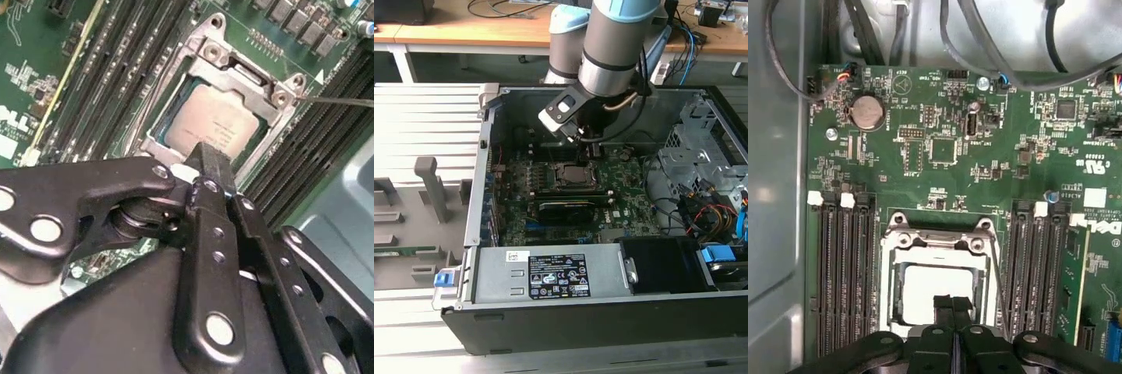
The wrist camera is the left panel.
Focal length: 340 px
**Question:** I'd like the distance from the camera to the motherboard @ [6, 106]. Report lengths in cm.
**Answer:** 18.0 cm

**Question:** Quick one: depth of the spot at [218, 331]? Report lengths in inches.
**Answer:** 2.4 in

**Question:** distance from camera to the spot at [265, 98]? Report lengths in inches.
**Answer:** 7.5 in

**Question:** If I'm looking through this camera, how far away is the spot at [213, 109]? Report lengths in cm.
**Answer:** 18.5 cm

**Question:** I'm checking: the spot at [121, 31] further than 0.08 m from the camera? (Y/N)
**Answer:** Y

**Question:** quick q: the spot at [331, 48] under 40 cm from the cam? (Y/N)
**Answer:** Y

